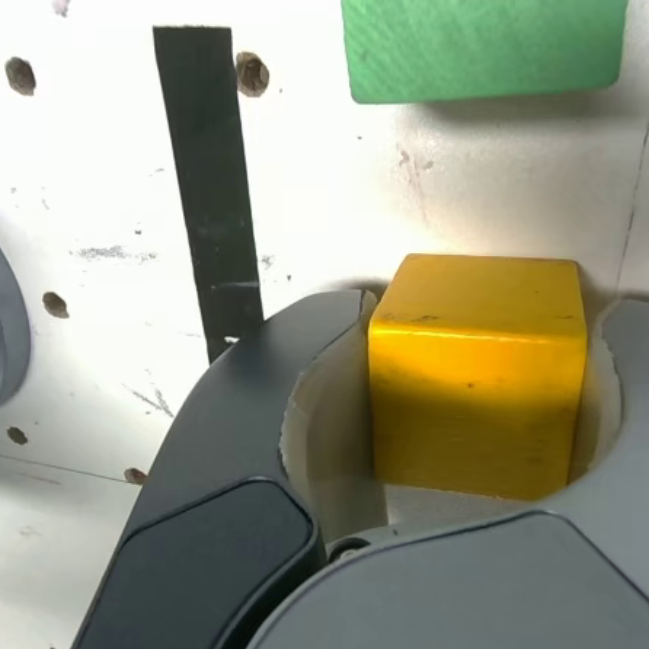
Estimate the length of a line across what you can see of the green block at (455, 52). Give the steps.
True size: about 4.0 cm
Endpoints: (345, 52), (622, 52)
Size in the image = 622 - 345 = 277 px
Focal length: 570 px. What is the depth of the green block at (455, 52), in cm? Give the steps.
Distance = focal length * true size / size in the image = 570 * 4.0 / 277 = 8.2 cm
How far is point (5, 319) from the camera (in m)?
0.177
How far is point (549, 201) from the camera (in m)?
0.127
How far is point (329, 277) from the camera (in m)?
0.151
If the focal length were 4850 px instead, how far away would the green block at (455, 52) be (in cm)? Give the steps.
Distance = focal length * true size / size in the image = 4850 * 4.0 / 277 = 70.0 cm
